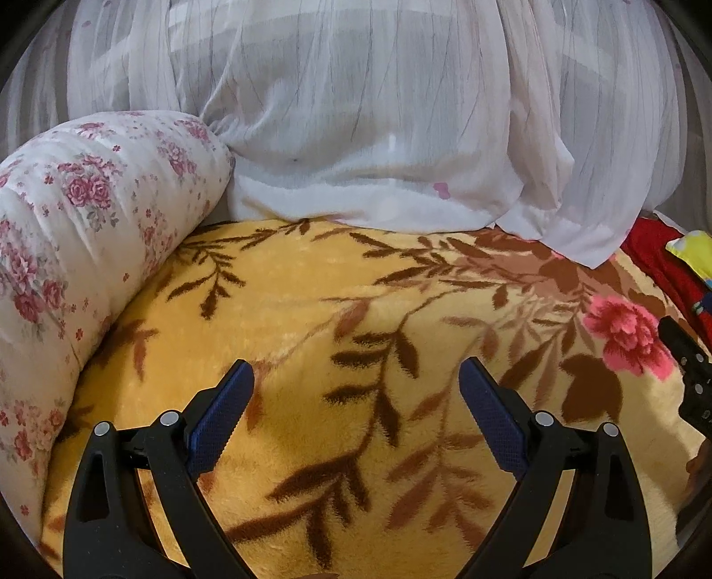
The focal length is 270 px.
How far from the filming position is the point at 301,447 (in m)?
0.16

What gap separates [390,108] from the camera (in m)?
0.36

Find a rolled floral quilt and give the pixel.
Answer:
(67, 250)

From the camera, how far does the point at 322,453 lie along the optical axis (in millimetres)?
158

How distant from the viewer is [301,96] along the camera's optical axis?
365mm

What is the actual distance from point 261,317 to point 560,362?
0.31 meters

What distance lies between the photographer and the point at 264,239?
1.383 feet

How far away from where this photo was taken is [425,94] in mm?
338

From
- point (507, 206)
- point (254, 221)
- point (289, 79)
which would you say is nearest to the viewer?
point (289, 79)

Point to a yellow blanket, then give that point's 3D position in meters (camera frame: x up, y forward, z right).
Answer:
(312, 303), at (-0.015, 0.289, -0.049)

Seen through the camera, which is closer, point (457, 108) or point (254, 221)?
point (457, 108)

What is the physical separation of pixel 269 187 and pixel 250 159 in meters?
0.07

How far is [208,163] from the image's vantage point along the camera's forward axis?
0.37 m

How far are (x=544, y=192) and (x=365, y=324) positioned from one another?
14.78 inches

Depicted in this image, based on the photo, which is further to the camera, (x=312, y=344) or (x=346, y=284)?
(x=346, y=284)

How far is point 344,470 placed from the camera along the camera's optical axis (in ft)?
0.49

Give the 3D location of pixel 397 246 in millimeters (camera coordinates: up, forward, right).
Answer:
(61, 390, 56)

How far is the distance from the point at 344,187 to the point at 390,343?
308 mm

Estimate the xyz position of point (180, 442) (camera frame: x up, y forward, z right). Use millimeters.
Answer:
(-46, 60, -54)
